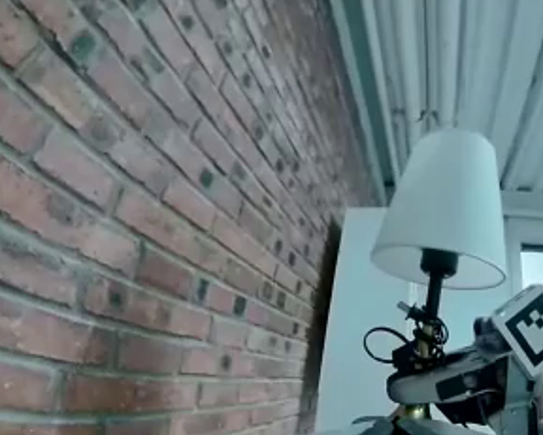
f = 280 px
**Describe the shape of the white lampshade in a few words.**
A tapered cylinder, wider at the bottom

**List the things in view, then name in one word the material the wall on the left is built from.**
Brick

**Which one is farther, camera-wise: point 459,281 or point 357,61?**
point 357,61

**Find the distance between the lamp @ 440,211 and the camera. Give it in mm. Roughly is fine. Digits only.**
243

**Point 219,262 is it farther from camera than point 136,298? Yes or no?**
yes

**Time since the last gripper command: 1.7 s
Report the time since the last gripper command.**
1.7 seconds

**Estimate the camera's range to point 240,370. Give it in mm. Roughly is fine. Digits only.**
577

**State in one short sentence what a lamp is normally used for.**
It is used to light up a room or area.

